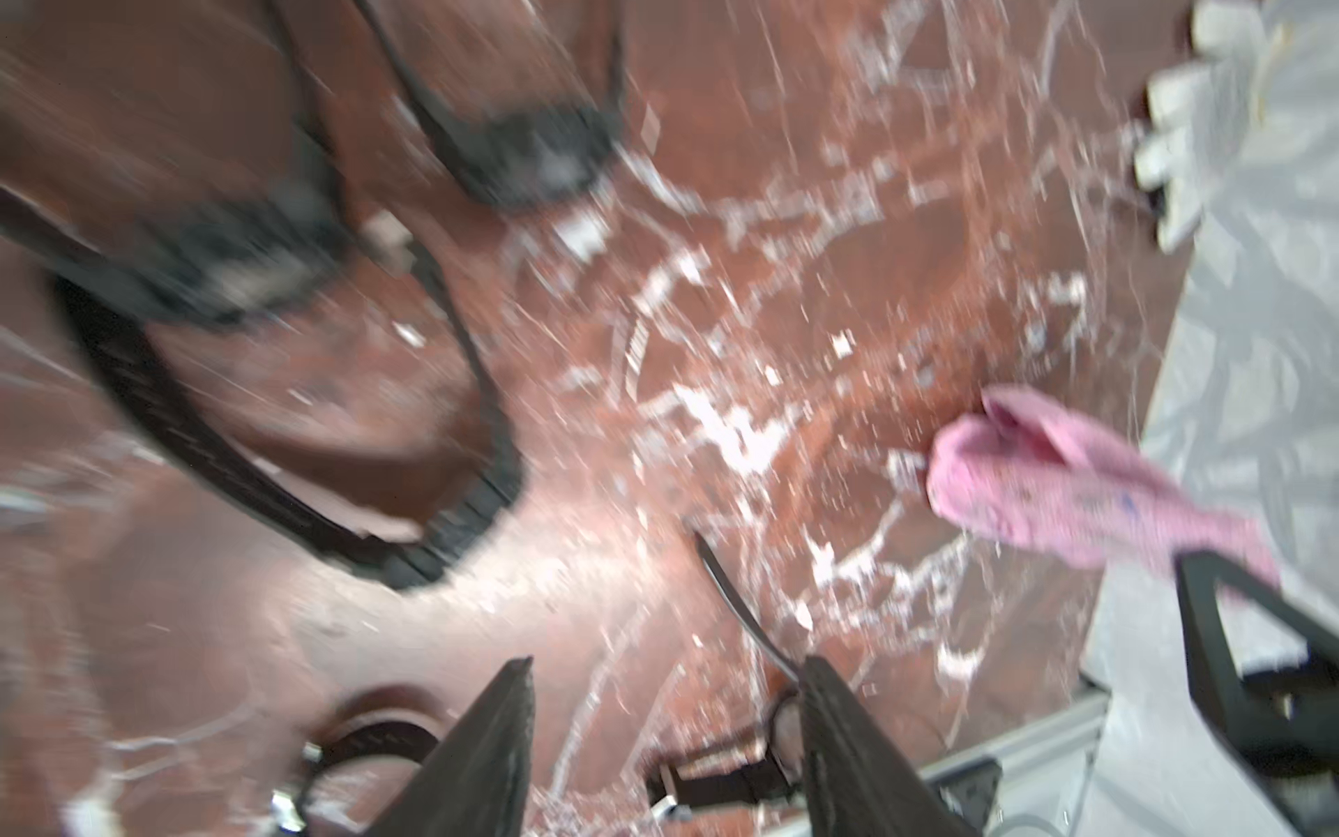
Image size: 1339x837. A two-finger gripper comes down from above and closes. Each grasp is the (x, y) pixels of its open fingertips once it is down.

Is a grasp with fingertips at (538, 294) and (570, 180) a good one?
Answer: No

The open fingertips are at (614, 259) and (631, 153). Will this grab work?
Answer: No

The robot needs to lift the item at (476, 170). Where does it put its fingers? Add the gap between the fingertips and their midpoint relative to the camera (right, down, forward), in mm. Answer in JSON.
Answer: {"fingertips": [[483, 91], [565, 233]], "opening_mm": 47, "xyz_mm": [-49, -82, 164]}

